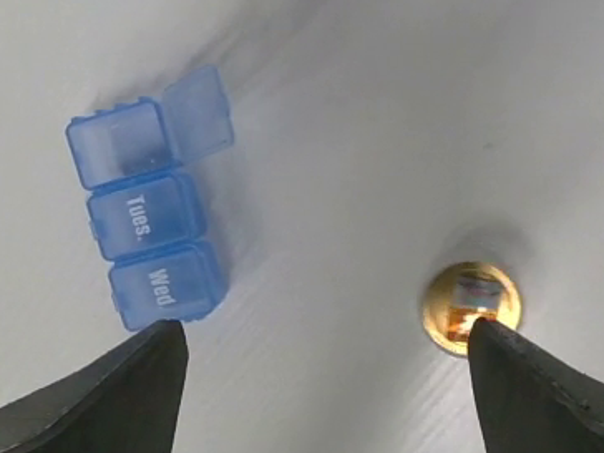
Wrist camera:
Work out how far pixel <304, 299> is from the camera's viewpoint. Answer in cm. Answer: 26.6 cm
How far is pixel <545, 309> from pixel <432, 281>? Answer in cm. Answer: 4.6 cm
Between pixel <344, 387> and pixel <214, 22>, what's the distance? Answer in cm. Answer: 15.6 cm
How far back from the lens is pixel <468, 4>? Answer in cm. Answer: 24.5 cm
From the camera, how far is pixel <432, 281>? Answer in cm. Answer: 25.5 cm
